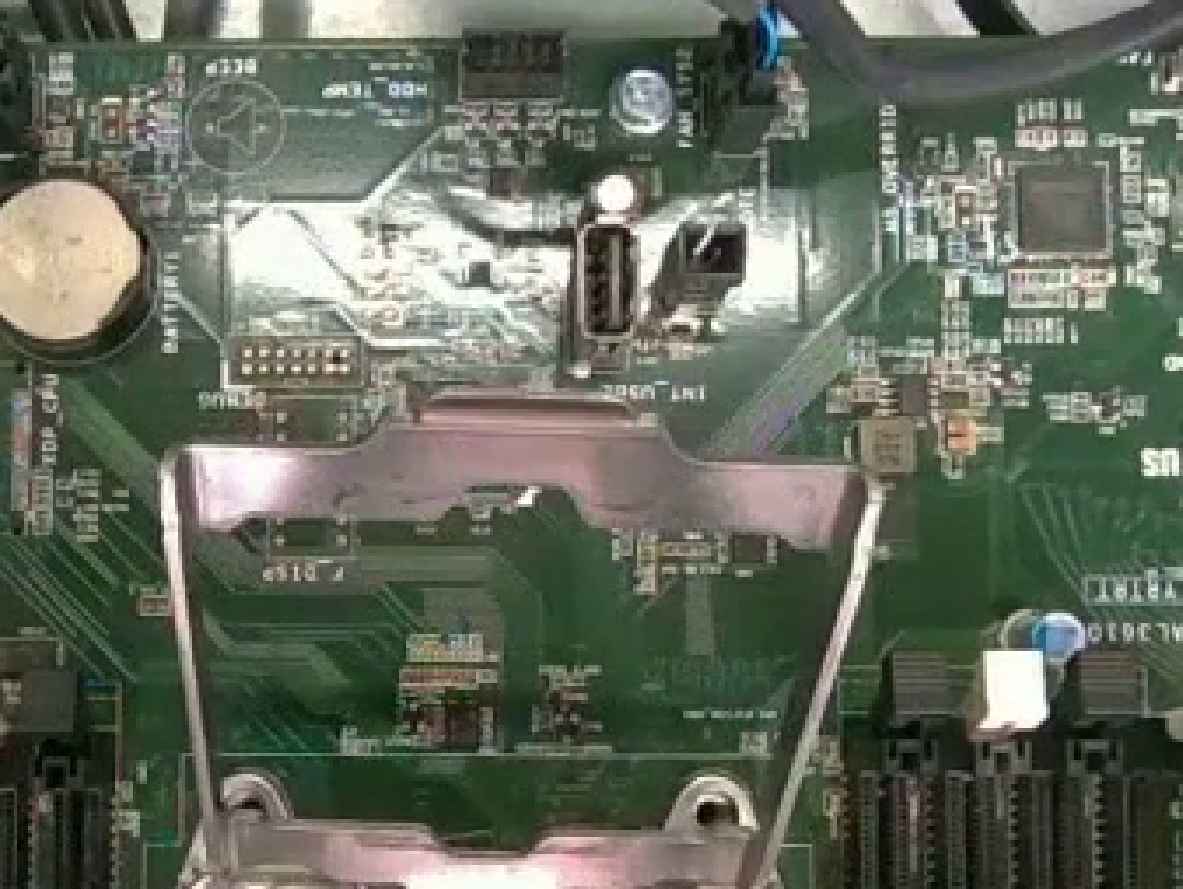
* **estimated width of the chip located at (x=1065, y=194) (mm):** 11
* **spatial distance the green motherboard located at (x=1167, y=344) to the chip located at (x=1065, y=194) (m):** 0.02
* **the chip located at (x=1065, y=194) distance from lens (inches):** 7
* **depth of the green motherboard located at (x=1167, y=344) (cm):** 17
